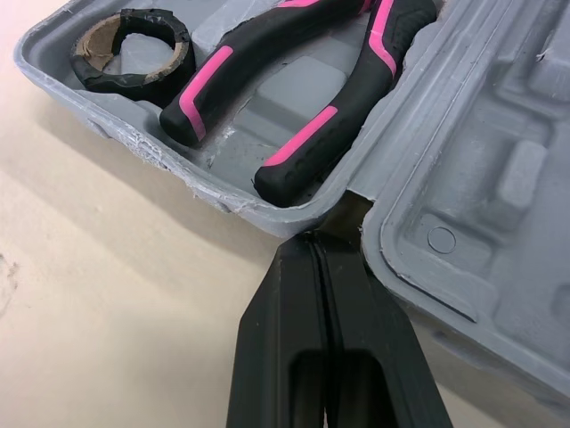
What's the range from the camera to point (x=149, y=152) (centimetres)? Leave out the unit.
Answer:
9.9
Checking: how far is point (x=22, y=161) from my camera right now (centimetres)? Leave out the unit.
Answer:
12.0
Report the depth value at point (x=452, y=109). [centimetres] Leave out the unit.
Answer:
9.6
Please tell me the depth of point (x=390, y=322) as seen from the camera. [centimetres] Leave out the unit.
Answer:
6.3
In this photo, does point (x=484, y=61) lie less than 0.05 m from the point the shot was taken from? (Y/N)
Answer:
N
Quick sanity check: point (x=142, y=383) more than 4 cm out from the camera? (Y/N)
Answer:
Y
